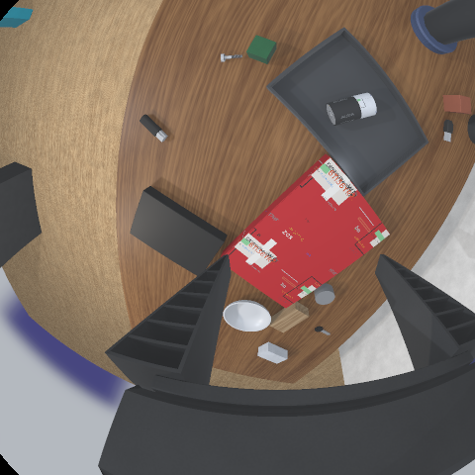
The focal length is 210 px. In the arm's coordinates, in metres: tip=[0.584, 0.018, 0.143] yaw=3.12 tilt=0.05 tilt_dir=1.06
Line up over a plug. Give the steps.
Plug: pixel (153, 128)
Where the gripper would land: (292, 183)
Error right in the image: about -0.206 m
Error up in the image: about 0.101 m
Image right, in the arm's axes = (cos(yaw), sin(yaw)) = (cos(3.12), sin(3.12)) = (-1.000, 0.022)
Image up, in the arm's axes = (-sin(yaw), cos(yaw)) = (-0.022, -1.000)
Move = error right * image right + error up * image up = -0.206 * (-1.000, 0.022) + 0.101 * (-0.022, -1.000) = (0.204, -0.106) m
Target = tip + move = (0.584, 0.018) + (0.204, -0.106) = (0.788, -0.088) m
Length of the move = sqrt(0.204^2 + (-0.106)^2) = 0.230 m
Lined up to begin with (within 0.02 m)? 0.230 >= 0.02, so no
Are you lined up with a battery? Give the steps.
Battery: pixel (351, 108)
Where the gripper would land: (292, 183)
Error right in the image: about 0.073 m
Error up in the image: about 0.115 m
Image right, in the arm's axes = (cos(yaw), sin(yaw)) = (cos(3.12), sin(3.12)) = (-1.000, 0.022)
Image up, in the arm's axes = (-sin(yaw), cos(yaw)) = (-0.022, -1.000)
Move = error right * image right + error up * image up = 0.073 * (-1.000, 0.022) + 0.115 * (-0.022, -1.000) = (-0.076, -0.113) m
Target = tip + move = (0.584, 0.018) + (-0.076, -0.113) = (0.508, -0.095) m
Length of the move = sqrt((-0.076)^2 + (-0.113)^2) = 0.136 m
Lined up (within 0.02 m)? 0.136 >= 0.02, so no
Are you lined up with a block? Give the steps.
Block: pixel (261, 49)
Where the gripper would land: (292, 183)
Error right in the image: about -0.040 m
Error up in the image: about 0.191 m
Image right, in the arm's axes = (cos(yaw), sin(yaw)) = (cos(3.12), sin(3.12)) = (-1.000, 0.022)
Image up, in the arm's axes = (-sin(yaw), cos(yaw)) = (-0.022, -1.000)
Move = error right * image right + error up * image up = -0.040 * (-1.000, 0.022) + 0.191 * (-0.022, -1.000) = (0.036, -0.192) m
Target = tip + move = (0.584, 0.018) + (0.036, -0.192) = (0.620, -0.174) m
Length of the move = sqrt(0.036^2 + (-0.192)^2) = 0.195 m
Lined up (within 0.02 m)? 0.195 >= 0.02, so no
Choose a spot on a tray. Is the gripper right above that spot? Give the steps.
Tray: pixel (359, 139)
Where the gripper would land: (292, 183)
Error right in the image: about 0.097 m
Error up in the image: about 0.073 m
Image right, in the arm's axes = (cos(yaw), sin(yaw)) = (cos(3.12), sin(3.12)) = (-1.000, 0.022)
Image up, in the arm's axes = (-sin(yaw), cos(yaw)) = (-0.022, -1.000)
Move = error right * image right + error up * image up = 0.097 * (-1.000, 0.022) + 0.073 * (-0.022, -1.000) = (-0.099, -0.071) m
Target = tip + move = (0.584, 0.018) + (-0.099, -0.071) = (0.485, -0.053) m
Length of the move = sqrt((-0.099)^2 + (-0.071)^2) = 0.122 m
Lined up (within 0.02 m)? 0.122 >= 0.02, so no
